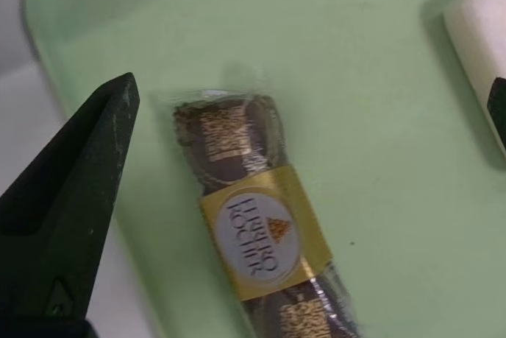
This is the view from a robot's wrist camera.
Give your best guess for how wide the gold label near (273, 250) is. [centimeters]
=> 4.0
